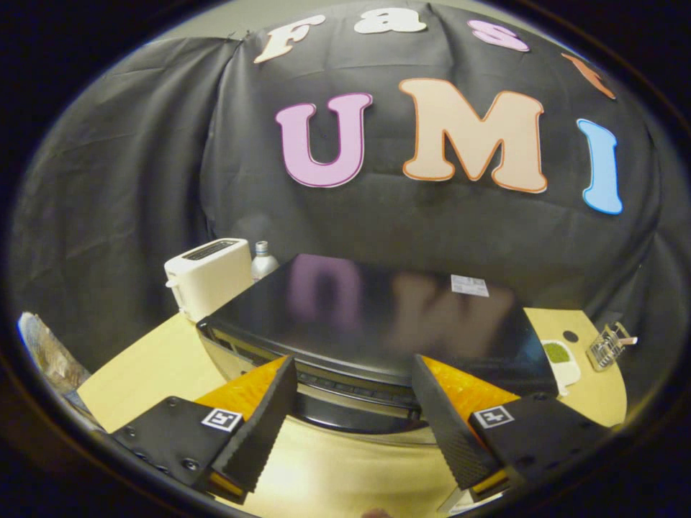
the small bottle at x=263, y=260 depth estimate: 0.492 metres
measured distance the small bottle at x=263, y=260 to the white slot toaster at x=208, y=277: 0.134 metres
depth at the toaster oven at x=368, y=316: 0.209 metres
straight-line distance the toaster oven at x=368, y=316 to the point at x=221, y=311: 0.146 metres
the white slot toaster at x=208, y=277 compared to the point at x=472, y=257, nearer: The white slot toaster at x=208, y=277
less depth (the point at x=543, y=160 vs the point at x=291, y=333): The point at x=291, y=333
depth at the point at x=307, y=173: 0.624 metres
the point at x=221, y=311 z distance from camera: 0.208 metres
